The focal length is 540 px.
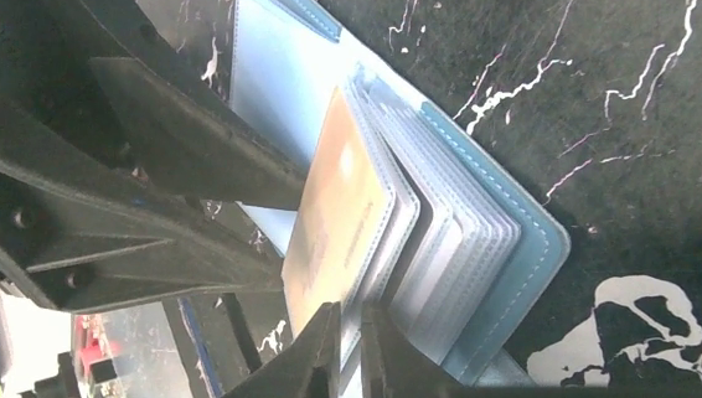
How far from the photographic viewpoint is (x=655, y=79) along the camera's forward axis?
0.10 metres

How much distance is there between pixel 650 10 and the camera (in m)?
0.10

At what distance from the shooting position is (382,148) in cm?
13.8

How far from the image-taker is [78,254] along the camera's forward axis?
0.17 meters

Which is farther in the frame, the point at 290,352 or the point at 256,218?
the point at 256,218

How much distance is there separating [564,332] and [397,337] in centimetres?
4.4

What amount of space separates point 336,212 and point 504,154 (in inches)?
1.96

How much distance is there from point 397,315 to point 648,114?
7.3cm

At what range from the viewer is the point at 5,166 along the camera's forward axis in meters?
0.14

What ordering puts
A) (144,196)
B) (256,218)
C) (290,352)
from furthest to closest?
(256,218), (144,196), (290,352)

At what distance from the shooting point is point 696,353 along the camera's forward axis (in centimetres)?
10.0

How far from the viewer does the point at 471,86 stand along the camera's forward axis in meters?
0.14

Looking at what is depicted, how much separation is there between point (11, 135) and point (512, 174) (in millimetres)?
129

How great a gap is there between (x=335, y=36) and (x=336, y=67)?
0.01m

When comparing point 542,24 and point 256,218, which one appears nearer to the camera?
point 542,24

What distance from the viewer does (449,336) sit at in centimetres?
13.5

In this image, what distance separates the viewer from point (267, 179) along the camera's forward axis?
193 mm

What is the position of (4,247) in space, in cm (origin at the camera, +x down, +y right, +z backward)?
(1.4, -10.3, -15.9)

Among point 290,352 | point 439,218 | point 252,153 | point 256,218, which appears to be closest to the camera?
point 290,352

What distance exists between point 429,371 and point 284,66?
0.13m

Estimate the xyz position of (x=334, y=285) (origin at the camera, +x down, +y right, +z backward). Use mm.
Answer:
(25, -5, -154)

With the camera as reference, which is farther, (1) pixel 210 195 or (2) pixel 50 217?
(1) pixel 210 195

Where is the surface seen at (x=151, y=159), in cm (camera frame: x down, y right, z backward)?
(-1.5, -7.5, -20.4)
